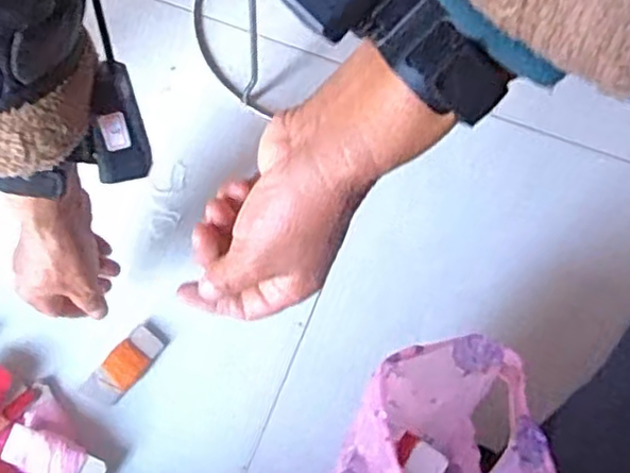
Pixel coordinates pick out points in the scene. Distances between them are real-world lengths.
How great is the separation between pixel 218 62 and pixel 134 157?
302mm

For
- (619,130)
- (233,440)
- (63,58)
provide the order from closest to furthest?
(63,58) → (233,440) → (619,130)

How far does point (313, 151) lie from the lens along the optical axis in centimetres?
29.5

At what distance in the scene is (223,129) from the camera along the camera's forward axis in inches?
25.78

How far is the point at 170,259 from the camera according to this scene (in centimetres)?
61.2

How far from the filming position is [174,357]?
1.918 ft

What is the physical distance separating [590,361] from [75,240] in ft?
1.390

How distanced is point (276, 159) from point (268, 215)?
2.6 centimetres

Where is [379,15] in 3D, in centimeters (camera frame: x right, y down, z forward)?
(2.5, -9.1, 28.1)

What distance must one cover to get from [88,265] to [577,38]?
343 mm

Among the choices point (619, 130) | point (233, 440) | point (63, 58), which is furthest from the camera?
point (619, 130)

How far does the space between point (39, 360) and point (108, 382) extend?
6.8 centimetres

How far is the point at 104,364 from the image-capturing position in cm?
56.9

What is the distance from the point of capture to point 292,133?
309 millimetres

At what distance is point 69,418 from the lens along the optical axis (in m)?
0.554

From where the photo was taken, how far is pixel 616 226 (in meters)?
0.635

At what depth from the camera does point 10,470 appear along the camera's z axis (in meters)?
0.545

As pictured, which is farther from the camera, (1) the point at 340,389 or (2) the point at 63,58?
(1) the point at 340,389

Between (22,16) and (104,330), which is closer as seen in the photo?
(22,16)

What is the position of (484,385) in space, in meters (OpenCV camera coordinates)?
(0.105, 0.092, 0.469)

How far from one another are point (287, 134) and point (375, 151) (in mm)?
44

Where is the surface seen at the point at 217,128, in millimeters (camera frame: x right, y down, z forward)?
(-96, -106, 653)
